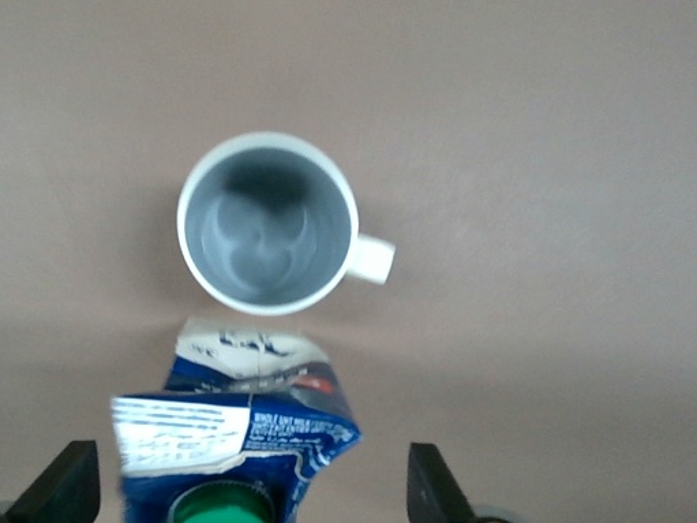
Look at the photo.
Find the depth of the milk at <235, 469>. [metres] Tell me briefly.
Answer: 0.167 meters or so.
Compute the x-y correction (end-effector frame, no approach) needed to point the gripper at the milk at <235, 469>. [metres] Tell me briefly.
Answer: Just 0.006 meters left and 0.001 meters up.
